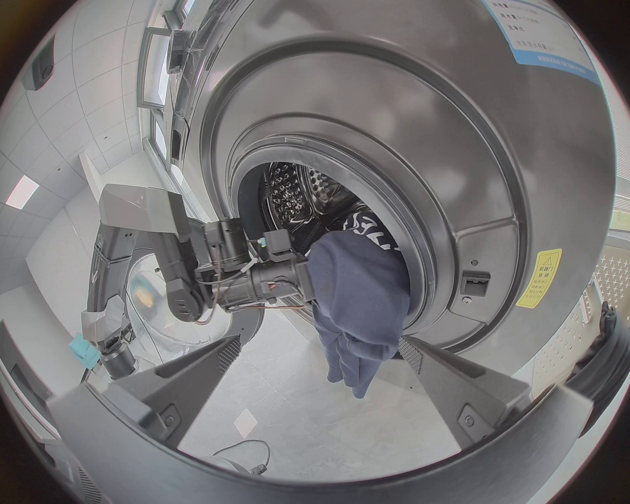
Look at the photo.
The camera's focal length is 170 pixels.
Input: Along the viewing direction, how far away is the surface at column 234, row 110 (mm)?
Output: From the lens, the surface at column 234, row 110 is about 126 mm away.
Input: Give the depth of the surface at column 370, row 294 relative to the camera. (Unit: mm)
Output: The estimated depth of the surface at column 370, row 294 from the camera is 151 mm.
Input: From the camera, how far is the surface at column 419, row 277 (mm)?
Output: The surface at column 419, row 277 is at a depth of 130 mm.
Input: Which has the larger distance to the camera, the surface at column 427, row 297 or the surface at column 424, row 321?
Output: Seen from the camera, of the surface at column 427, row 297 and the surface at column 424, row 321 the further one is the surface at column 424, row 321.
